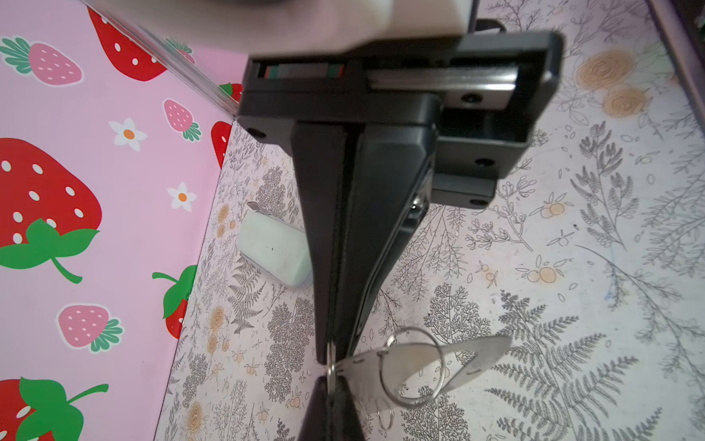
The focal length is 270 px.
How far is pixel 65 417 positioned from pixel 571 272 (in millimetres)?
703

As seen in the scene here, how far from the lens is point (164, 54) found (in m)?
0.591

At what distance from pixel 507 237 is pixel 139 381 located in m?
0.645

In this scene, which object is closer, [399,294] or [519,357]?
[519,357]

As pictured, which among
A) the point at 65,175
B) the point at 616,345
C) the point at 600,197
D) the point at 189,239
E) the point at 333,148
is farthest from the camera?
the point at 189,239

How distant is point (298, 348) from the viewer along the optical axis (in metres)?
0.347

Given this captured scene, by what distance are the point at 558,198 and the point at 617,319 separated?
101 millimetres

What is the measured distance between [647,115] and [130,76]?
796mm

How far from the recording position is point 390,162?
8.1cm

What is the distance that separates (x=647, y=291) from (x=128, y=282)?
70.3 cm

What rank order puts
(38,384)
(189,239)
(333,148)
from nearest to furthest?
(333,148)
(38,384)
(189,239)

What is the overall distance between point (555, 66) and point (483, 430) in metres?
0.258

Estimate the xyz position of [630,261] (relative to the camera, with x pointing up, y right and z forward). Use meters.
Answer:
(-0.030, 0.213, 0.222)

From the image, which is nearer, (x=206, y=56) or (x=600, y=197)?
(x=600, y=197)

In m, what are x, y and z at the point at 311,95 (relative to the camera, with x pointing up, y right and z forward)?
(0.039, -0.014, 0.091)

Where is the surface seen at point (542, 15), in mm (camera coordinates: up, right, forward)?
(218, 216, 338)

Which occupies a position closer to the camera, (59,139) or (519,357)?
(519,357)

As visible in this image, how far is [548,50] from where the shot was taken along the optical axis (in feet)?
0.247

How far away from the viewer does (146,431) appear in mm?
455

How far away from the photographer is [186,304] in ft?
1.835

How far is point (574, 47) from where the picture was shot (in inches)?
12.03

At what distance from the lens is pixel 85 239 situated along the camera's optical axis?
0.436 metres

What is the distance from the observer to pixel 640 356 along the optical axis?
0.655 feet
